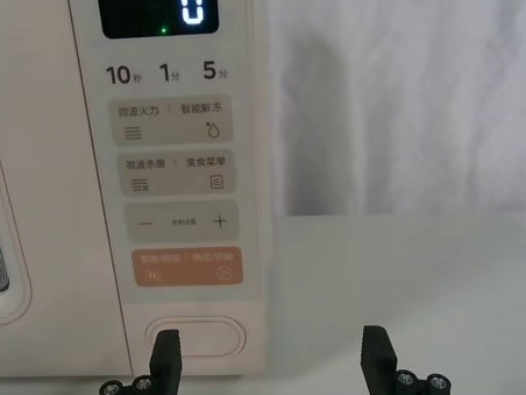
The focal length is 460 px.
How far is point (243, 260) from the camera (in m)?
0.243
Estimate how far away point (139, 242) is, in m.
0.240
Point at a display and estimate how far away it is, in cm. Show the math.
Pixel: (176, 5)
Opposite edges: (100, 11), (216, 3)
Apparent size = sqrt((216 - 100)^2 + (11 - 3)^2) = 116 px
Physical size ≈ 5.1 cm
Distance = focal length * physical size / apparent size = 460 * 5.1 / 116 = 20.2 cm
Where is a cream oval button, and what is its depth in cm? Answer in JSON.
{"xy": [207, 337], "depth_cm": 26.1}
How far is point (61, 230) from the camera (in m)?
0.240
